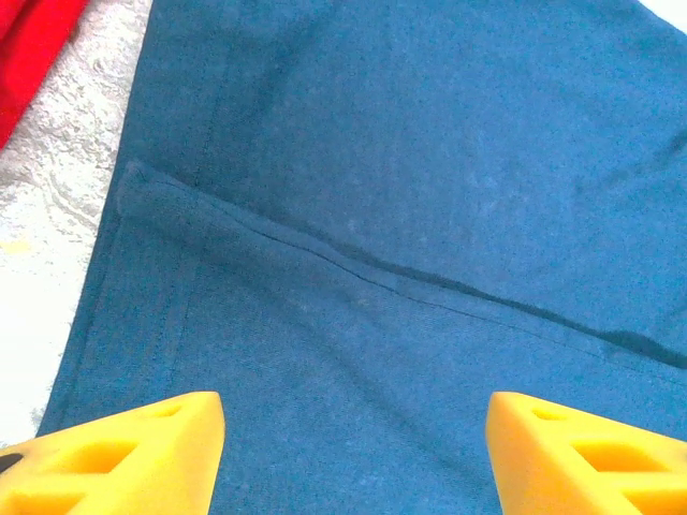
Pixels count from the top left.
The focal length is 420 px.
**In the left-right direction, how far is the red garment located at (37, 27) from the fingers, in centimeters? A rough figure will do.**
About 9 cm to the left, I think.

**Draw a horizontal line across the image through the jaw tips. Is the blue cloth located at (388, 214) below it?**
No.

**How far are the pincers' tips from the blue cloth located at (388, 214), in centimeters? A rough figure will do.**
approx 10 cm

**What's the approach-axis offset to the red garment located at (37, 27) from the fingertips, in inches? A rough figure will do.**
3 in ahead.

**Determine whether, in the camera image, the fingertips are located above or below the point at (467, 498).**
In the camera image, the fingertips are above the point at (467, 498).

